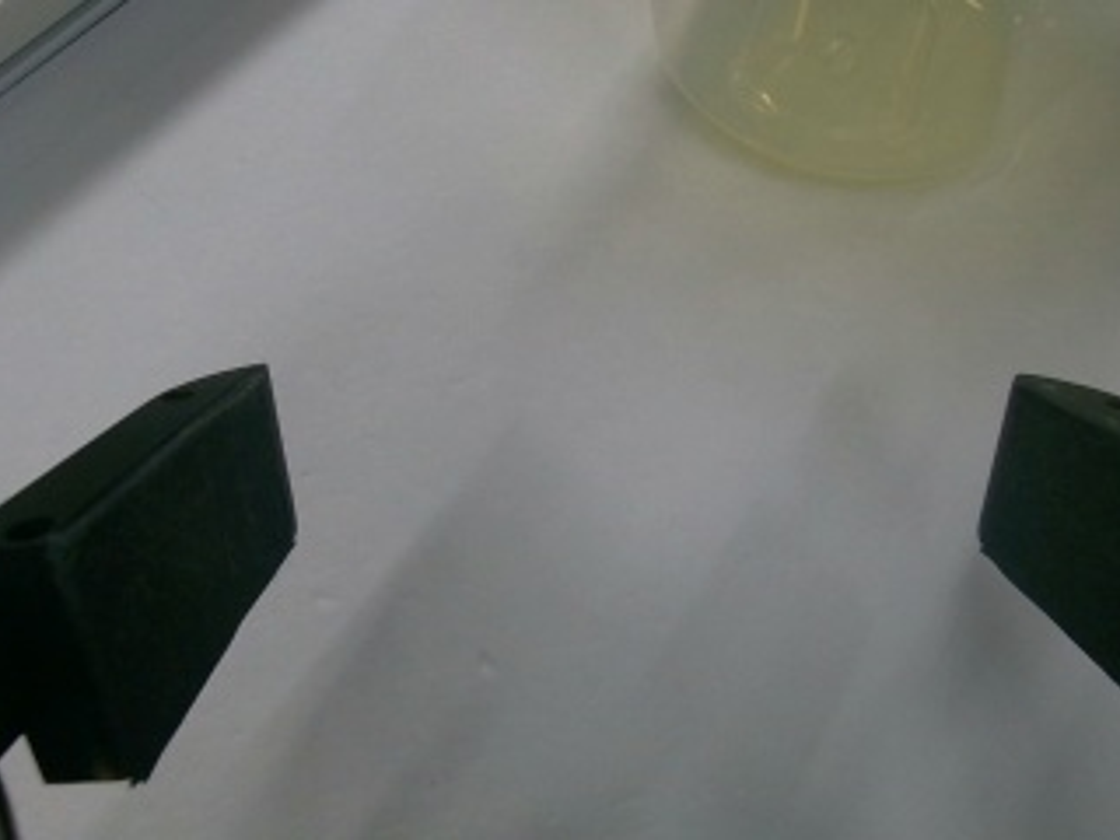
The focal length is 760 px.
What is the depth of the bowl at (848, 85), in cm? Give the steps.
Real span ≈ 6.6 cm
Edges: (680, 92), (1002, 92)
Span in the image = 1002 − 680 = 322 px
Depth = focal length × real span / span in the image = 760 × 6.6 / 322 = 15.6 cm
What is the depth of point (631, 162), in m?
0.154
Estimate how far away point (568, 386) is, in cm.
13.4
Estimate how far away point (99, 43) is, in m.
0.180
